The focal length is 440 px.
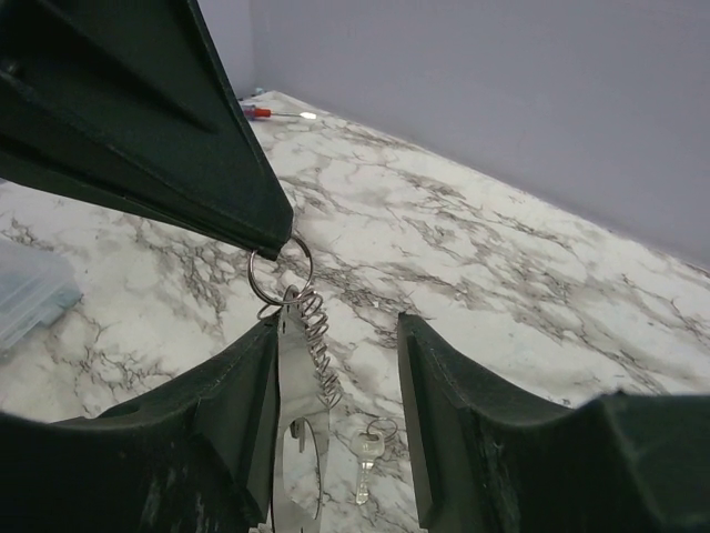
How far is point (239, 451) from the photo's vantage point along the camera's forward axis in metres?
0.092

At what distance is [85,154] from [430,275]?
1.274 feet

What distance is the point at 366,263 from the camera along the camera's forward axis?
467 millimetres

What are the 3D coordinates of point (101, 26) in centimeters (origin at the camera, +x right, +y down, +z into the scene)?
(-6.2, -5.9, 10.4)

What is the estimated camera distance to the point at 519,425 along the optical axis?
1.57 inches

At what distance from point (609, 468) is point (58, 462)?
50 mm

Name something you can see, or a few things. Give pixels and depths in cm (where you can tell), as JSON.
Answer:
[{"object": "keyring", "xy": [280, 273]}, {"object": "small key", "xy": [369, 451], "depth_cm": 31.6}]

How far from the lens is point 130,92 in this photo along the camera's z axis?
0.109 metres

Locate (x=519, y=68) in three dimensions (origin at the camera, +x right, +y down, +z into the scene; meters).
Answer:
(0.200, -0.249, 0.534)

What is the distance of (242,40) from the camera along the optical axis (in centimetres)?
77.1

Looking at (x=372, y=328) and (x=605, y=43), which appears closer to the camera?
(x=372, y=328)

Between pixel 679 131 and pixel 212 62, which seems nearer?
pixel 212 62

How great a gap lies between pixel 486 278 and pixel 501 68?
0.281m

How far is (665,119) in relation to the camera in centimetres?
46.8

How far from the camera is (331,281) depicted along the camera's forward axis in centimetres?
44.3

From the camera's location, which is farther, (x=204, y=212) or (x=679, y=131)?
(x=679, y=131)

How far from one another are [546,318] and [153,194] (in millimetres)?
401

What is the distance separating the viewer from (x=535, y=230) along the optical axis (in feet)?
1.760
